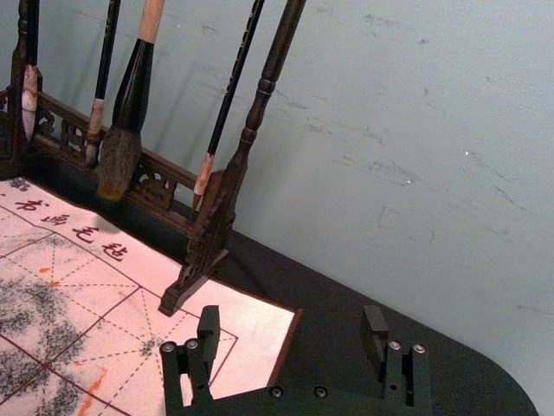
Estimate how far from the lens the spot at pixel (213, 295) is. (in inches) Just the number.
13.1
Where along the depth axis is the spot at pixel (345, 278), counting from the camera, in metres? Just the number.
0.428
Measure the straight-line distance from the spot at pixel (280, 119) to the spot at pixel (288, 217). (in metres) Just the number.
0.119
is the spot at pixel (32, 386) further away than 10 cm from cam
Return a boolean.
true
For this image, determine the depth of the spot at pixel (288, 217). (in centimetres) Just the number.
42.6
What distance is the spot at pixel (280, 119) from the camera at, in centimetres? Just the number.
39.4
